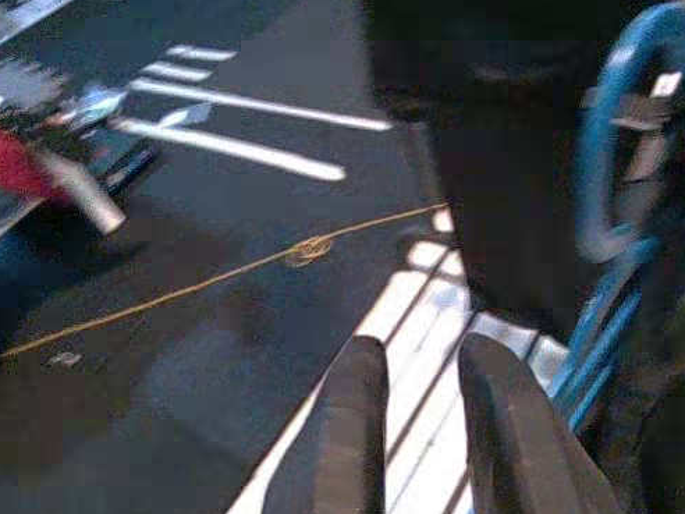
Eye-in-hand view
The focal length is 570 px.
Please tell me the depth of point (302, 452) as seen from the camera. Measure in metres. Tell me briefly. Depth: 0.071 metres.
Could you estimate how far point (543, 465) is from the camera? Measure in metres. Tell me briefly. Roughly 0.064 metres.
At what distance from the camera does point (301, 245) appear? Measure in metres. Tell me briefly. Somewhere near 1.250 metres.
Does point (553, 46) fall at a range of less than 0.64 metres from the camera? yes
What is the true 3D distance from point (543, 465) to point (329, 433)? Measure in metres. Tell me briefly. About 0.026 metres.
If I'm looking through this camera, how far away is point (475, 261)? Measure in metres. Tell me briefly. Close to 0.867 metres.
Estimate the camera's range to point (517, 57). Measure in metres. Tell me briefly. Roughly 0.497 metres.
